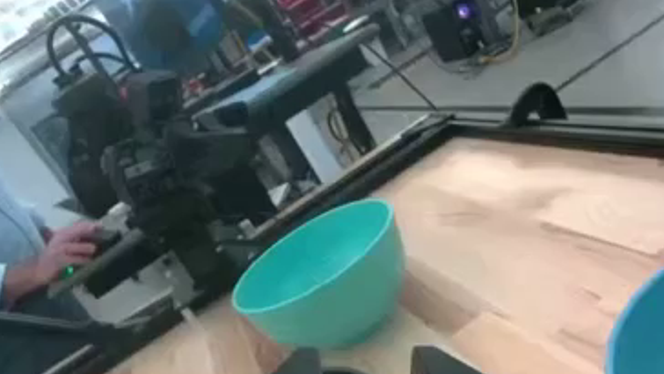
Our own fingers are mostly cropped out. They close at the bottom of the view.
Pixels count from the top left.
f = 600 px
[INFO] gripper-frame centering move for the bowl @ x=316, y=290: 0.2 inches to the left, then 4.2 inches down
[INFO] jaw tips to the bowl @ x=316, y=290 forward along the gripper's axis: 11.2 inches
